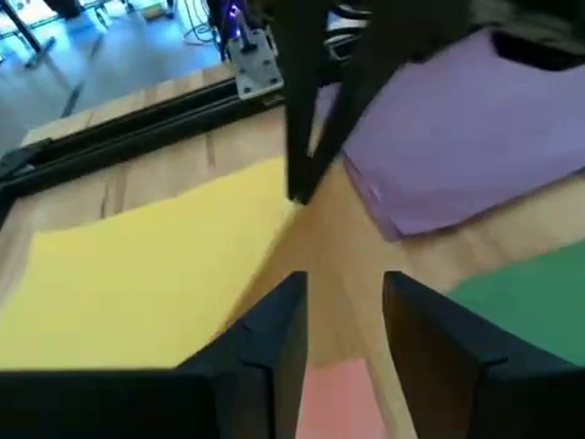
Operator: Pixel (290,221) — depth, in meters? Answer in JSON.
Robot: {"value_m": 0.307}
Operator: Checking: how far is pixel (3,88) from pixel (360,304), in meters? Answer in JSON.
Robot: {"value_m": 3.996}
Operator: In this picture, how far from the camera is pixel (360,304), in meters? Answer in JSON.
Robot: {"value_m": 0.240}
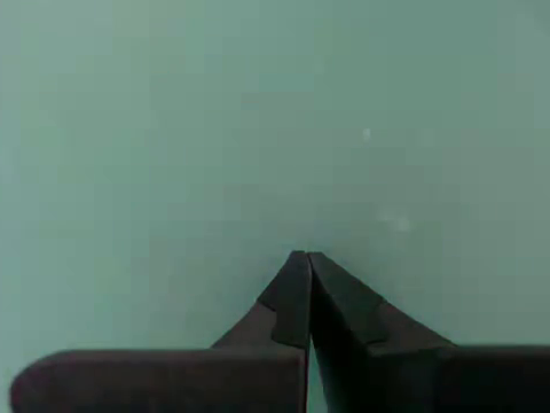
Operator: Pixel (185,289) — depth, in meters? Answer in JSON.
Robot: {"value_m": 0.108}
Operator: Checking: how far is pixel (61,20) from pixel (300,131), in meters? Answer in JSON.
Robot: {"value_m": 0.101}
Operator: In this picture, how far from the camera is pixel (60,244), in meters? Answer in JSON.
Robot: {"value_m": 0.116}
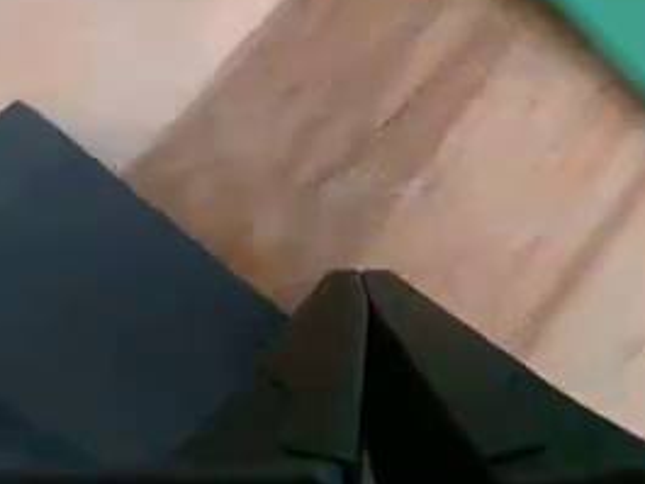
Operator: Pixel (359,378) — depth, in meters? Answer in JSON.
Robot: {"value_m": 0.076}
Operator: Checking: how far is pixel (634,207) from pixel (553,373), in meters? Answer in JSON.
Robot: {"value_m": 0.027}
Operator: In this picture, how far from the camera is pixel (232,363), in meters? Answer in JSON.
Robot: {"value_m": 0.109}
